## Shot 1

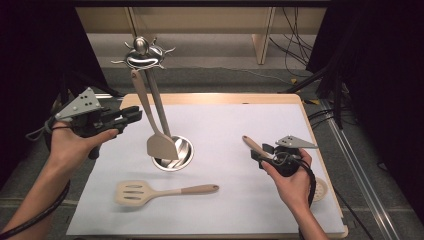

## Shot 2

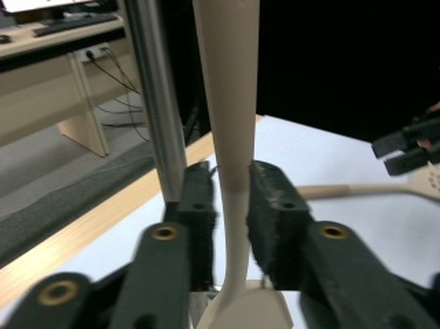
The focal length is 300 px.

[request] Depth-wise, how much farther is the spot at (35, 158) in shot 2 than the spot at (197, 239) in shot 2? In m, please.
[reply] about 1.765 metres
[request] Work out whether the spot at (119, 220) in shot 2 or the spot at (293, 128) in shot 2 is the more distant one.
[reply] the spot at (293, 128) in shot 2
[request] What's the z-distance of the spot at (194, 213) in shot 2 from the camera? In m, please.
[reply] about 0.077 metres
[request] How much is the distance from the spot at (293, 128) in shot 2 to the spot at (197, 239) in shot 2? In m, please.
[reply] about 0.648 metres
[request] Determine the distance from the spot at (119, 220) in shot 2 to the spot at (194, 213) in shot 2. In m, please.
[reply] about 0.471 metres
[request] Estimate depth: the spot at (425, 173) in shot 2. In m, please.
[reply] about 0.511 metres
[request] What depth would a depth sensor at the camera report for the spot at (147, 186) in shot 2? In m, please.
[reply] about 0.581 metres
